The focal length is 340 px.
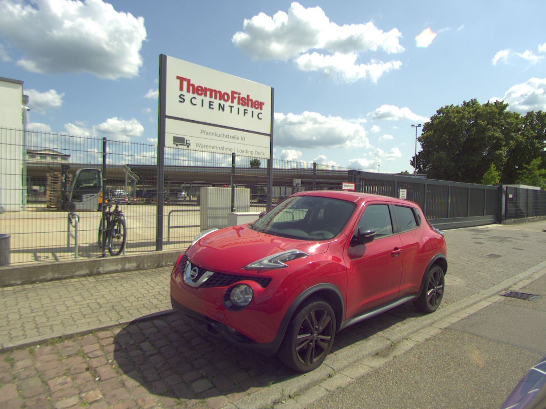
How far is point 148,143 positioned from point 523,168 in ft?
156

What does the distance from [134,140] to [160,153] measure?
1.58m

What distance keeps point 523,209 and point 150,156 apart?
77.2ft

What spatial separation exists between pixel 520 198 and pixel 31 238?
24517 mm

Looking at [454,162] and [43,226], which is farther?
[454,162]

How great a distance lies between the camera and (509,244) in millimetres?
10942

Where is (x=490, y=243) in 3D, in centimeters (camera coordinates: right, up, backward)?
(684, -119, -1073)

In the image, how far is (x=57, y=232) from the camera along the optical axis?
28.9 feet

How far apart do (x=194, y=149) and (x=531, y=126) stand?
46178 mm

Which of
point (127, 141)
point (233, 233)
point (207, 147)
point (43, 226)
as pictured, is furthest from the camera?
point (43, 226)

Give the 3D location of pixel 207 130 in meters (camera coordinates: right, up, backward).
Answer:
(-1.55, 1.70, -8.00)

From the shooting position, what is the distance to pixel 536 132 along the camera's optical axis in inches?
1534

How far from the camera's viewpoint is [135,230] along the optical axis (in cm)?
1005

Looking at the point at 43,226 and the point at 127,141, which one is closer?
the point at 127,141

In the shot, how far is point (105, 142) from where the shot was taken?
17.7 feet

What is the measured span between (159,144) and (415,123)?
3795cm

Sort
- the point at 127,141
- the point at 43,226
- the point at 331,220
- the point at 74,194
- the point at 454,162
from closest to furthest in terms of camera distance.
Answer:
the point at 331,220 → the point at 127,141 → the point at 43,226 → the point at 74,194 → the point at 454,162

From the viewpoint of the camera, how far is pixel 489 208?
18537 mm

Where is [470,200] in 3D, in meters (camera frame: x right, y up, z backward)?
(9.66, 0.18, -16.66)

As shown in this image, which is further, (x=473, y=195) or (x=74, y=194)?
(x=473, y=195)

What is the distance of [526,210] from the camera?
71.2 ft

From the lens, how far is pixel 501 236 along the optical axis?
12.8m

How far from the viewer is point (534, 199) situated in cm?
2282
